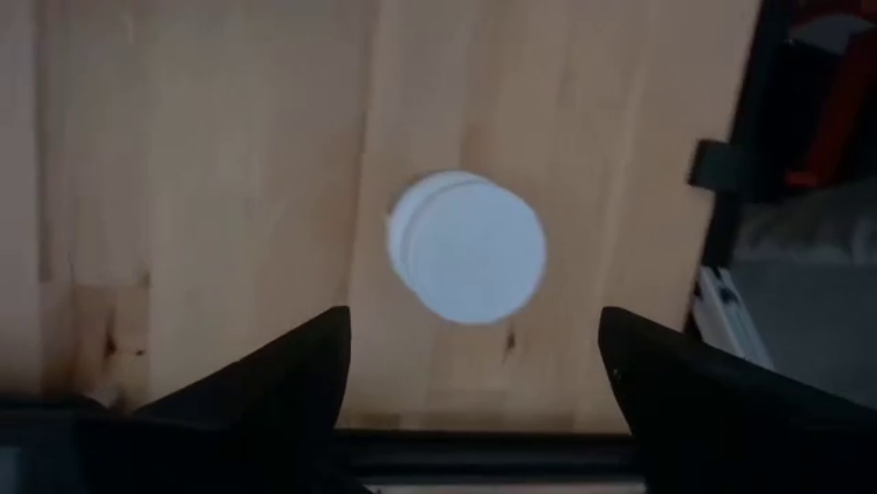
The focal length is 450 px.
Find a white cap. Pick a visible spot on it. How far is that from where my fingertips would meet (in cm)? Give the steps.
Where the fingertips would meet: pixel (482, 329), depth ~ 11.0 cm
White cap: pixel (466, 247), depth ~ 13.3 cm
Ahead = object depth - fingertip depth = 13.3 - 11.0 = 2.3 cm
Right of the fingertips ~ -0.3 cm
Down from the fingertips ~ -2.0 cm
Straight-line distance = sqrt(ahead**2 + right**2 + down**2) = sqrt(2.3**2 + (-0.3)**2 + (-2.0)**2) = 3.1 cm
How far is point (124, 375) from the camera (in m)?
0.217
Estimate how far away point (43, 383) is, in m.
0.211
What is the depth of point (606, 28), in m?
0.225
